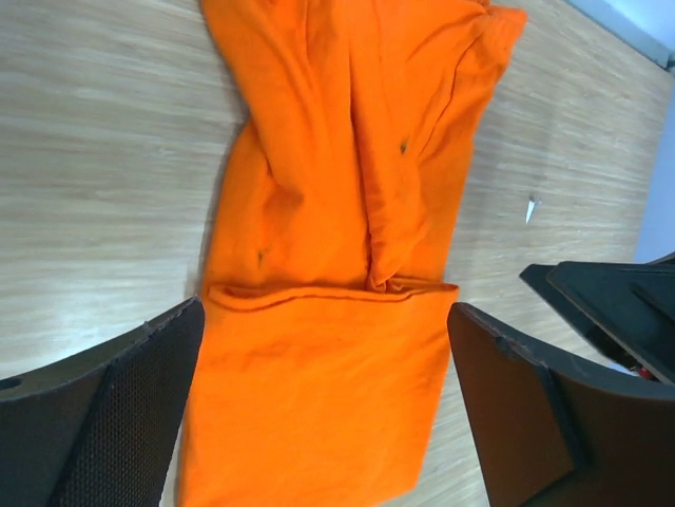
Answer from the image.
Query: Would the gripper still be short of the orange cloth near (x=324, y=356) after advancing 20 mm in the direction it points? Format: JSON
Result: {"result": true}
Query: Exercise: find the lateral displacement from the fingertips to the orange cloth. I need it in millimeters. Format: JSON Count left as positive.
Result: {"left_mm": 6}
